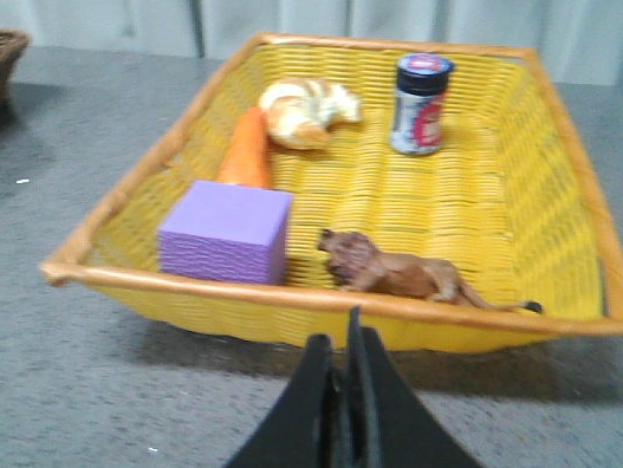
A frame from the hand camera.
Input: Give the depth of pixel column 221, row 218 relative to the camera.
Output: It's 32.3 cm away.
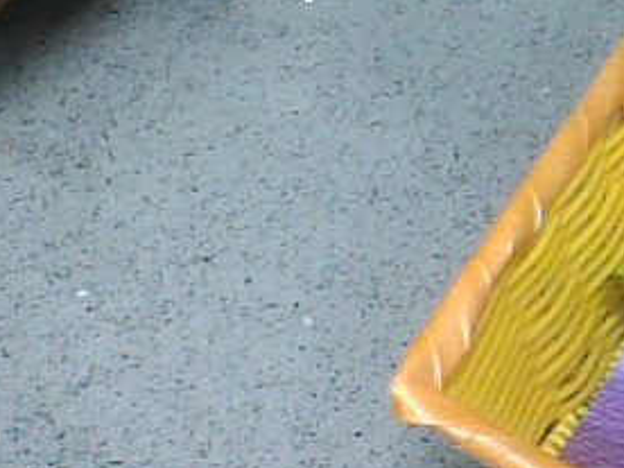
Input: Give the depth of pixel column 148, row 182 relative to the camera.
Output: It's 42.3 cm away.
